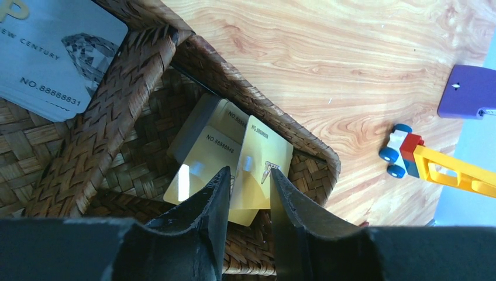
[request] Measured only along the gripper's pointing direction, how far away from the fingertips is the gold card near (x=265, y=148) (millimeters)? Number only.
[reply] 34
[request] Which way, and how far, should the hand shift sideways to be centered on the gold card near (x=265, y=148) (millimeters)?
[reply] 11 right
